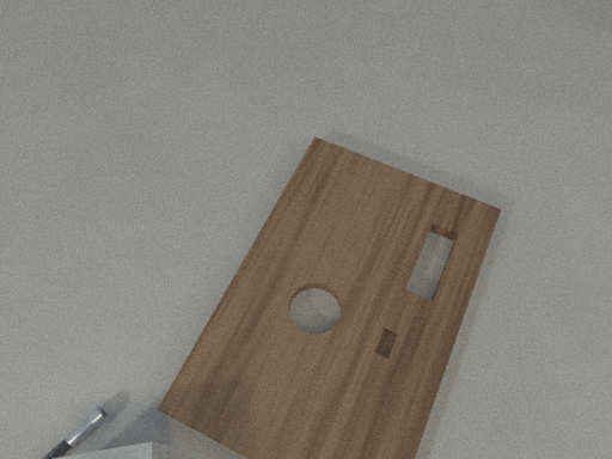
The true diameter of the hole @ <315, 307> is 0.027 m.
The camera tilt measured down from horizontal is 64°.
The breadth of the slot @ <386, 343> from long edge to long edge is 0.007 m.
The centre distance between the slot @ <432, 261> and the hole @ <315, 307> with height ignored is 0.068 m.
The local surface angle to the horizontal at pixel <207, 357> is 0°.
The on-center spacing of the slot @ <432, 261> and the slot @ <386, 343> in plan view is 0.052 m.
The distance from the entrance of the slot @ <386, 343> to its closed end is 0.004 m.
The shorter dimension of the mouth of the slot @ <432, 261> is 0.015 m.
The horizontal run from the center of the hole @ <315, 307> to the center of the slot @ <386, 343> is 0.039 m.
